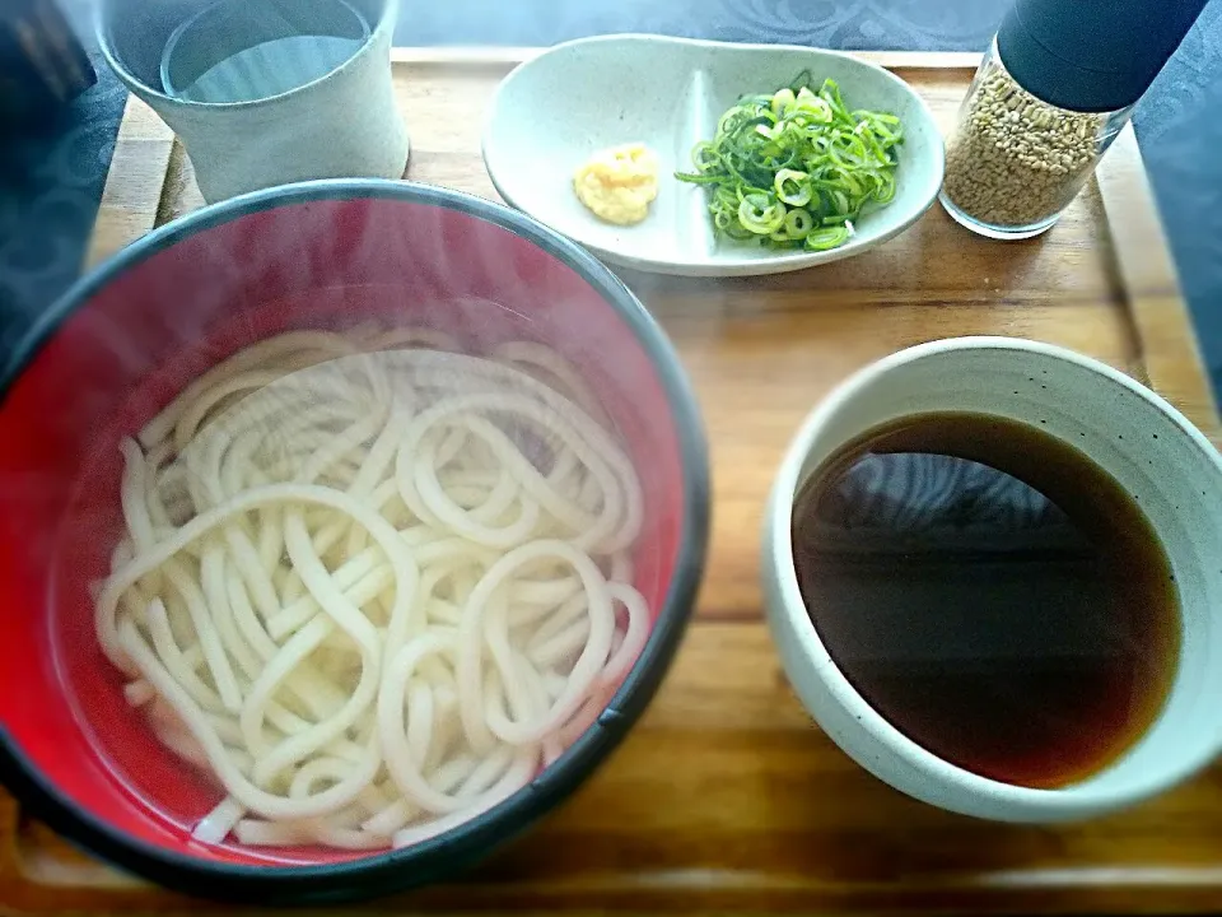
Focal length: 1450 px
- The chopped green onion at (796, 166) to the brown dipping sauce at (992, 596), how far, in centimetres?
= 16.9
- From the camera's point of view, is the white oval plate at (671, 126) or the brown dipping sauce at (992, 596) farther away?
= white oval plate
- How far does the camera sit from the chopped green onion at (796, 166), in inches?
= 19.1
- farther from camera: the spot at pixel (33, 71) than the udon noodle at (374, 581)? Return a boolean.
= True
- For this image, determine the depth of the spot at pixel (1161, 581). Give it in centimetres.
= 37.4
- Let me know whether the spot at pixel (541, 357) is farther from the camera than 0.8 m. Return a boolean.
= False
